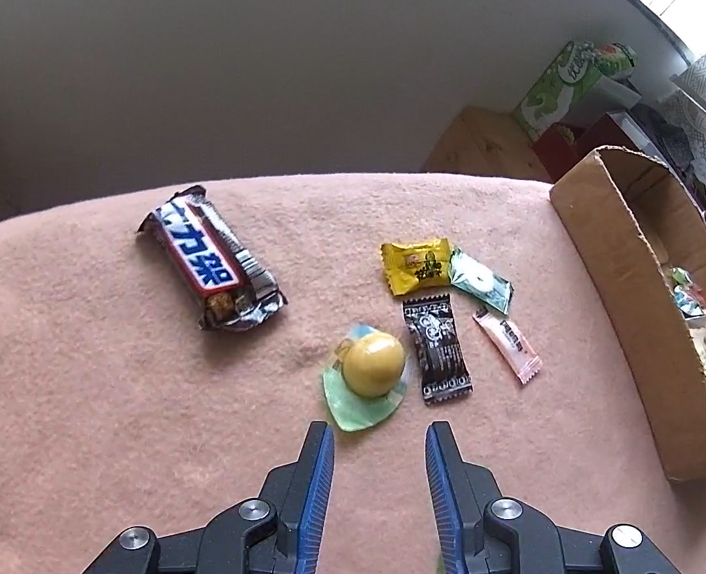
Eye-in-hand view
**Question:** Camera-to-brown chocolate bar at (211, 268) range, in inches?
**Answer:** I'd say 6.5 inches.

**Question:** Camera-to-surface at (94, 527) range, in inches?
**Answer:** I'd say 4.6 inches.

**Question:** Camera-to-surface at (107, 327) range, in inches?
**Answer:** I'd say 6.2 inches.

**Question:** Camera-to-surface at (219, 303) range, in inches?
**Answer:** I'd say 6.5 inches.

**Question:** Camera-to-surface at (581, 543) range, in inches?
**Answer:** I'd say 2.3 inches.

